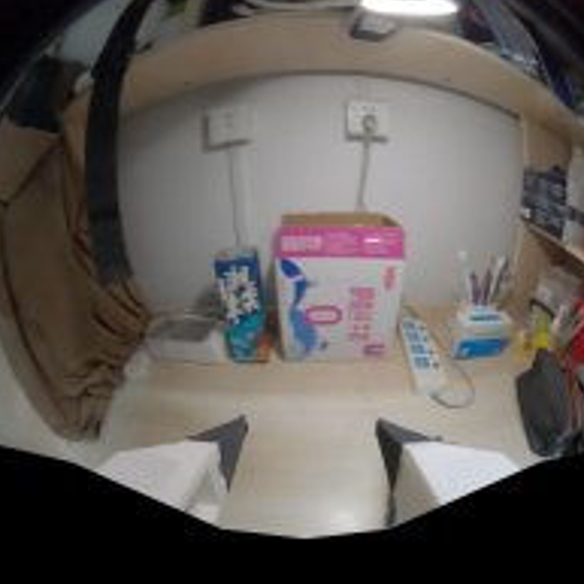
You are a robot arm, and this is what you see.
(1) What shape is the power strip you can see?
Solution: It is a long, narrow rectangle.
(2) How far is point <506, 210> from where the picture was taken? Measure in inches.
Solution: 20.1 in
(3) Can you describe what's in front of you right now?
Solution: I see a light wooden desk against a pale wall, with a pink and white box, a tall blue carton, a power strip and a holder of pens or similar items, plus a brown curtain on the left and my gripper's jaws at the bottom.
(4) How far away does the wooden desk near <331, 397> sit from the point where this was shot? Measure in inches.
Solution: 17.7 in
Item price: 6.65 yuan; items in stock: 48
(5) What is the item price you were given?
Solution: 6.65 yuan
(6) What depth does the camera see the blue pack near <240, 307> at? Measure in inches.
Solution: 18.8 in
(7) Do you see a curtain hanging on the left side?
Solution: Yes, a brown one.
